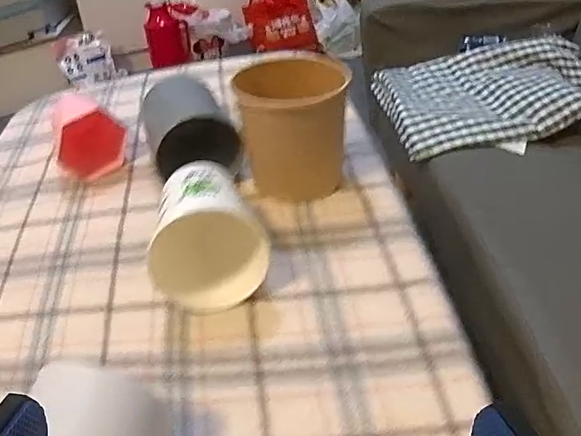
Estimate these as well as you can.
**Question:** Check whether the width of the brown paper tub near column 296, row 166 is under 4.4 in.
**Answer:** yes

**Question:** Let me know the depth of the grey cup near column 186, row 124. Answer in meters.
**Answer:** 0.389 m, roughly.

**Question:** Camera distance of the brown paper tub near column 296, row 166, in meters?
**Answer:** Its depth is about 0.363 m.

